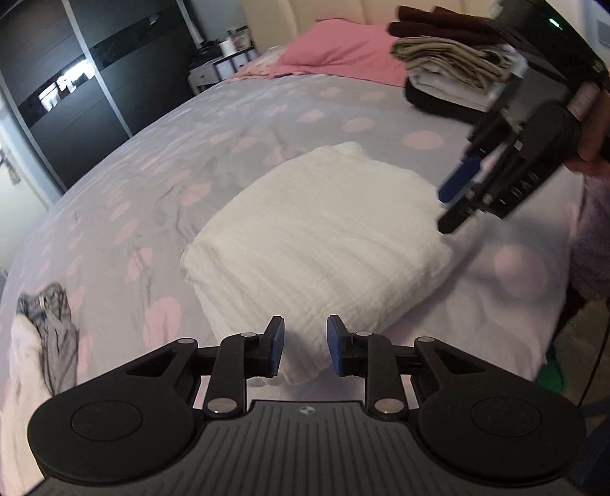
Seen from the camera, the surface at (395,106) lies at a depth of 54.9 centimetres.
Between the bed seen at (152,160) and the surface at (395,106), the distance is 71.1 centimetres.
The bed seen at (152,160) appears at a camera distance of 76.1 centimetres.
